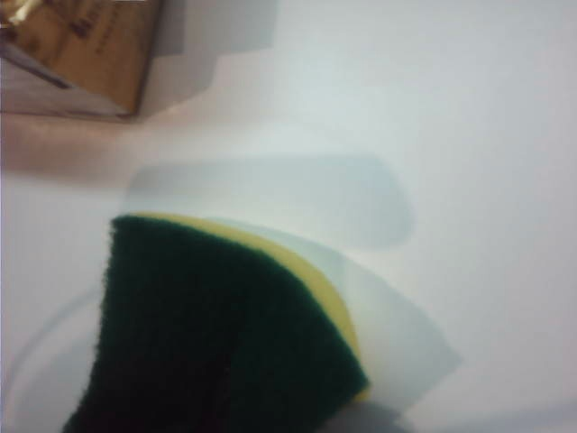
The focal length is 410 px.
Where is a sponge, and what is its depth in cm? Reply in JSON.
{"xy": [227, 336], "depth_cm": 7.6}
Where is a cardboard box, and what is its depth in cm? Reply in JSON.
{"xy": [75, 54], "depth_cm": 11.2}
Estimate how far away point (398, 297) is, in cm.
9.4
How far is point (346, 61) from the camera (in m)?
0.109
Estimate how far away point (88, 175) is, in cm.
14.2
